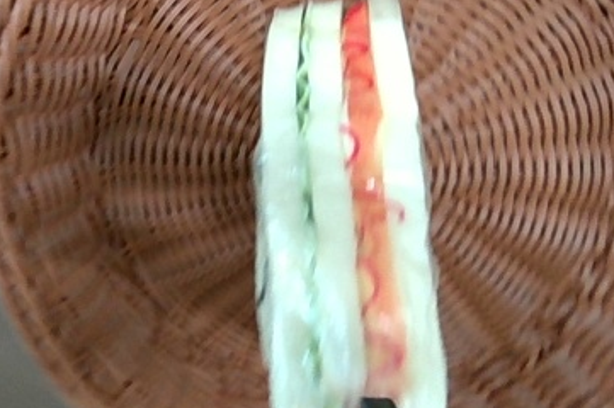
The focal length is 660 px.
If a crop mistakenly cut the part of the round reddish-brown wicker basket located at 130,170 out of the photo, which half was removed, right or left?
left

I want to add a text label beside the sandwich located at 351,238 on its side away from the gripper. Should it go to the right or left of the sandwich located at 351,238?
right

